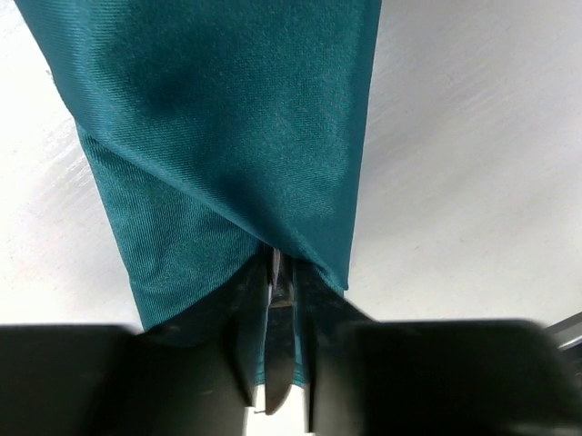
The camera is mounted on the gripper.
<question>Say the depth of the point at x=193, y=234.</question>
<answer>Approx. 5.5 inches.</answer>
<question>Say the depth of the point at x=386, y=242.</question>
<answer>Approx. 6.6 inches.</answer>
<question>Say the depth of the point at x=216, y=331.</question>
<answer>Approx. 2.7 inches.</answer>
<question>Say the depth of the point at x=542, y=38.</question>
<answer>Approx. 4.7 inches.</answer>
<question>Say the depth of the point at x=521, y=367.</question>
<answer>Approx. 1.2 inches.</answer>
